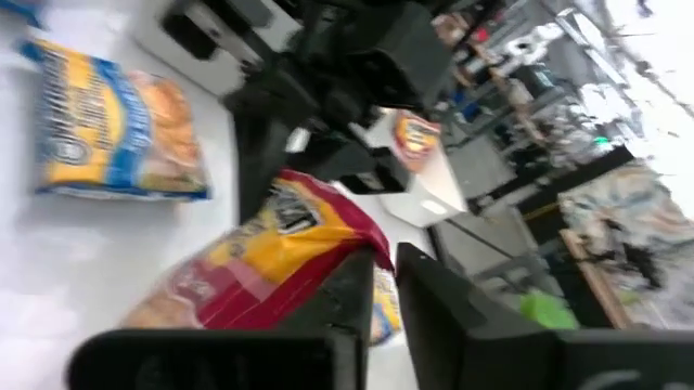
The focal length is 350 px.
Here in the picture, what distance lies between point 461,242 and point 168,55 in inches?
120.78

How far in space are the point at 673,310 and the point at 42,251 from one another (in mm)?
5420

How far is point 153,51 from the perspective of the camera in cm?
35.1

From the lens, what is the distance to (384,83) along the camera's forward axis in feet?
0.64

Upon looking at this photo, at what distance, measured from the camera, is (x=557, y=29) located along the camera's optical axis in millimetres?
3039

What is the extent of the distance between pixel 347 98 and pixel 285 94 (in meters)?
0.04

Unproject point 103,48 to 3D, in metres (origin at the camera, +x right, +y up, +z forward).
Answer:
(-0.224, 0.136, 0.317)

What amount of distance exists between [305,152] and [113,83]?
0.17 meters

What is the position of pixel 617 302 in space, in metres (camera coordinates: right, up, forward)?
(1.757, -0.693, 2.268)

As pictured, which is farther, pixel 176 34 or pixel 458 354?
pixel 176 34

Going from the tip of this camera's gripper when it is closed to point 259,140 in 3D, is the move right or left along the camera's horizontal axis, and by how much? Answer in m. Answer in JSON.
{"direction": "left", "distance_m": 0.059}

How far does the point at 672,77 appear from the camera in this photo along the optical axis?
3.92 meters

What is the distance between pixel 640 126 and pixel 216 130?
5.28m

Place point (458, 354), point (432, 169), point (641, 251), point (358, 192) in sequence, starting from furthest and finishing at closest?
point (641, 251), point (432, 169), point (358, 192), point (458, 354)

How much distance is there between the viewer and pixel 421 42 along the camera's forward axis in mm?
176

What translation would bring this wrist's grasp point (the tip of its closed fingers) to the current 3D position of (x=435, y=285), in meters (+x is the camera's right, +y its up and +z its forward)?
(0.008, 0.000, -0.034)

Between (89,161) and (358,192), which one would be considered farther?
(358,192)

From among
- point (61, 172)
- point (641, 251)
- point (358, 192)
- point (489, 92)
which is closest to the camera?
point (61, 172)

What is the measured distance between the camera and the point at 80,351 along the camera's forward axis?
1.38 inches

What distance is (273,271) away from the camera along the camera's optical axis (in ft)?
0.39

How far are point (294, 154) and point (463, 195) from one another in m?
3.78

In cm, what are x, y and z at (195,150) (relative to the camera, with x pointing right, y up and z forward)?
(-12.9, 3.9, 29.4)

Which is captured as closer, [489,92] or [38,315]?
[38,315]

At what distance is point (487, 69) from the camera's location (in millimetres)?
3488

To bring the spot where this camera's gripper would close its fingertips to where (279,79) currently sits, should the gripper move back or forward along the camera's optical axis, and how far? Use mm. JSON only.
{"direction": "forward", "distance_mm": 65}

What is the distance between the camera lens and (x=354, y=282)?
7.6 cm

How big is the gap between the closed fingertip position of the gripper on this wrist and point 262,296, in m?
0.04
